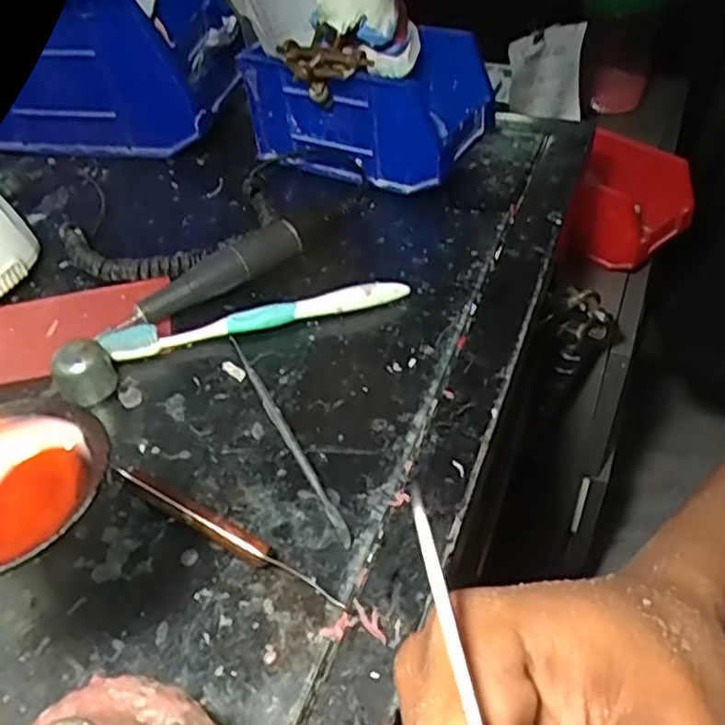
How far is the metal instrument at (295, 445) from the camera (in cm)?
36.8
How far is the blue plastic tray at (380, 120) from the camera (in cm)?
54.3
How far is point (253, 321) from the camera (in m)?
0.420
